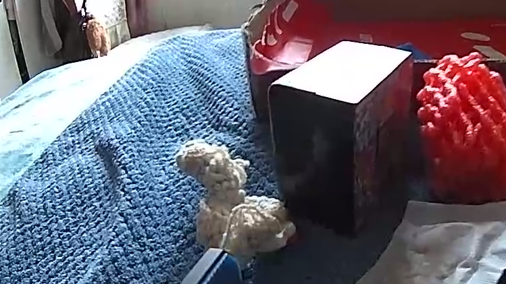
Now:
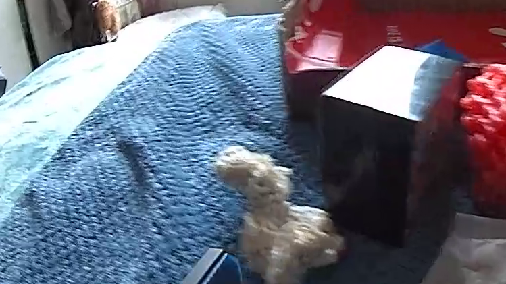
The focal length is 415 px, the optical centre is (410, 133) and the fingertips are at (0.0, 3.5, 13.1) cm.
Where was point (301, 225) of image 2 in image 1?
[251, 209]
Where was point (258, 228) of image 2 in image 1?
[212, 213]
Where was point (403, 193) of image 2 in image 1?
[351, 179]
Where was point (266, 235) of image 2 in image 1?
[220, 220]
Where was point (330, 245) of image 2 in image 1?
[279, 229]
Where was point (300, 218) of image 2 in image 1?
[253, 204]
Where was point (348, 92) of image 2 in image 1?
[295, 81]
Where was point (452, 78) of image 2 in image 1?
[404, 69]
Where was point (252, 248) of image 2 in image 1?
[206, 233]
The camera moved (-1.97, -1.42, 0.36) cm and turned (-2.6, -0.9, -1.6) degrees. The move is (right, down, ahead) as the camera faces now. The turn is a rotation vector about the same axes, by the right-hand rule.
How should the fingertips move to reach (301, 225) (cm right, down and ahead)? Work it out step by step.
Match in image 1: (251, 209)
Lens distortion: too large to triangulate
Depth by eye ≈ 15.7 cm
Right of the camera ≈ -4.3 cm
Down from the camera ≈ 3.6 cm
Offset = (right, down, depth) − fingertips = (-4.3, 3.6, 15.7) − (0.0, 3.5, 13.1) = (-4.3, 0.1, 2.6) cm
Would the fingertips close on that exact spot? no
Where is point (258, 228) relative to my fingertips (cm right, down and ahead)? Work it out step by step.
Match in image 1: (212, 213)
Lens distortion: large, but it has little effect on this depth
With the camera's turn undone = (212, 213) rotated by (2.6, 0.9, 1.6) degrees = (219, 188)
Disparity in y = 188 − 228 = -40 px
Pixels from centre = 188 − 133 = 55 px
Depth = (focal length × move down − pixels from centre × move ahead) ÷ disparity = (415 × (-1.42) − 55 × 0.36) ÷ (-40) = (-589.3 − 19.8) ÷ (-40) = -609.1 ÷ (-40) = 15.2 cm
Right of the camera ≈ -5.9 cm
Down from the camera ≈ 3.7 cm
Offset = (right, down, depth) − fingertips = (-5.9, 3.7, 15.2) − (0.0, 3.5, 13.1) = (-5.9, 0.2, 2.1) cm
Would the fingertips close on that exact spot? no
